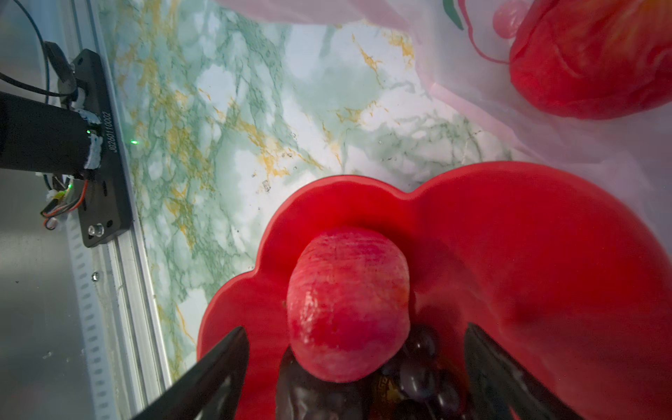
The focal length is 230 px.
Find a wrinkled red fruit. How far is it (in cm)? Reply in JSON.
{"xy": [348, 324], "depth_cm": 8.6}
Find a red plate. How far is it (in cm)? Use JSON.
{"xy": [533, 258], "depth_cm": 10.1}
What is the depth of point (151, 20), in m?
0.238
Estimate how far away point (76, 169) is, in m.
0.241
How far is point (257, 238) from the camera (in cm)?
18.7
